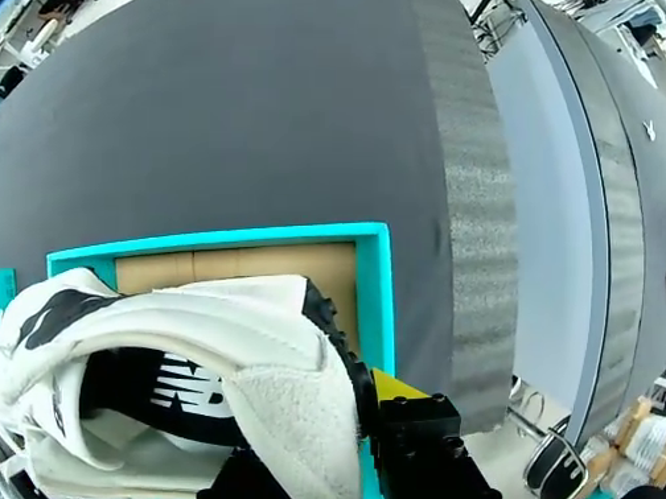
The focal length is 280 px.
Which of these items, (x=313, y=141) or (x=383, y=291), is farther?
(x=313, y=141)

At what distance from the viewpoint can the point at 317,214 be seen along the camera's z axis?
34.1 cm

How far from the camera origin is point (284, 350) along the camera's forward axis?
73 mm

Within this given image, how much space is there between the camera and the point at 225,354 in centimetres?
6.7

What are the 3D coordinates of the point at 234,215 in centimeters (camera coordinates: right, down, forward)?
(-12.5, -4.3, 33.7)

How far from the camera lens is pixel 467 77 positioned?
1.181 ft

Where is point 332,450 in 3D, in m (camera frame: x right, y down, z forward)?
(-0.001, 0.053, 0.060)

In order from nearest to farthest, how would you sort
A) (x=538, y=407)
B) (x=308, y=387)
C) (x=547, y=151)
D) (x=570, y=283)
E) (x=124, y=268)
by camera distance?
(x=308, y=387)
(x=124, y=268)
(x=570, y=283)
(x=547, y=151)
(x=538, y=407)

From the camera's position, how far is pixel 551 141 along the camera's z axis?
0.510 meters

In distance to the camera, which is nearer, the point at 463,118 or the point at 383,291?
the point at 383,291

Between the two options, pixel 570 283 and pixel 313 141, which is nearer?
pixel 313 141

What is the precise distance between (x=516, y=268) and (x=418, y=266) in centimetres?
16.7

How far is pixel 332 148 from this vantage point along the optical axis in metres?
0.344

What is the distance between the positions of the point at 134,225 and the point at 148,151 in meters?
0.111

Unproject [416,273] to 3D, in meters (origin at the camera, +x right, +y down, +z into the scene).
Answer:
(0.107, 0.031, 0.346)

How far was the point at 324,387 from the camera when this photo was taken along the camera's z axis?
0.224ft

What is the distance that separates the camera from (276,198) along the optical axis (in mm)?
340

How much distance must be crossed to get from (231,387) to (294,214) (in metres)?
0.289

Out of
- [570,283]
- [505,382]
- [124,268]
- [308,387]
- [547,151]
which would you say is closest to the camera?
[308,387]

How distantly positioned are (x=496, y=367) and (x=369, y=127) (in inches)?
15.84

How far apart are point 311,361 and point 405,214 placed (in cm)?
30.0

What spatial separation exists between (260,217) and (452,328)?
0.293 metres

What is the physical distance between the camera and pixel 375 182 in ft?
1.133
